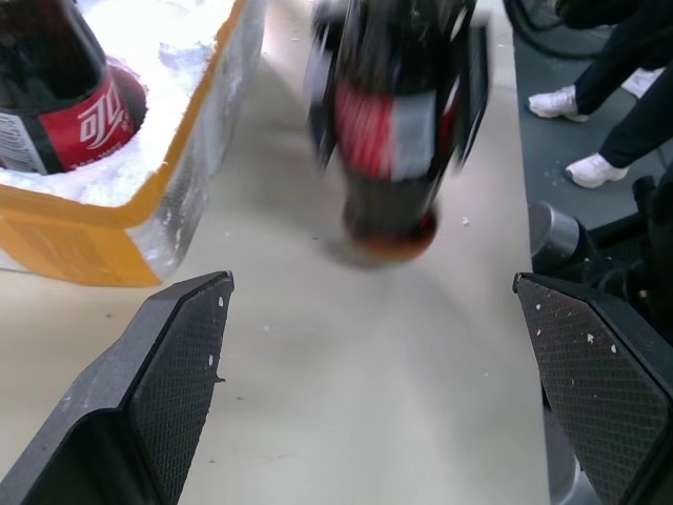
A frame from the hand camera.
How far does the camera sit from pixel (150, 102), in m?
0.170
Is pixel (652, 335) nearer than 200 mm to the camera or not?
yes
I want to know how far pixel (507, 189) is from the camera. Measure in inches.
12.0
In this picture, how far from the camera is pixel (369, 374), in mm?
219
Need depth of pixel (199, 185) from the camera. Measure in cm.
22.2
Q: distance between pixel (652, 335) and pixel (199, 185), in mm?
206
